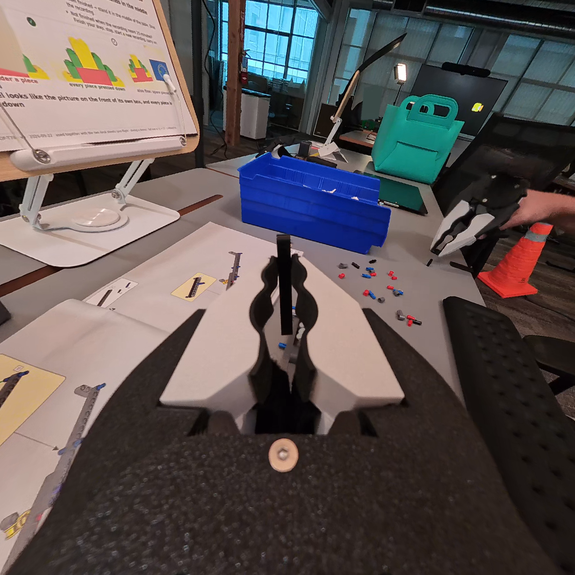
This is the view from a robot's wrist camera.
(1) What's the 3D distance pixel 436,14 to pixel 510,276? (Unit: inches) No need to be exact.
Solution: Looks like 232 inches.
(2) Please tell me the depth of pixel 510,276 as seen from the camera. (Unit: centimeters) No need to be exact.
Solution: 181 centimeters from the camera.
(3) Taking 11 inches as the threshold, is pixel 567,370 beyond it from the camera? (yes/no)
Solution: Yes
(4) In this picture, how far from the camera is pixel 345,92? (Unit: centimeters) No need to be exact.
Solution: About 123 centimeters.
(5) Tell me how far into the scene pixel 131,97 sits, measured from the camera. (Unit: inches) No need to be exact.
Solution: I'd say 12 inches.
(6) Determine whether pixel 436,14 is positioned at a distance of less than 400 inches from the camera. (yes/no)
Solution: Yes
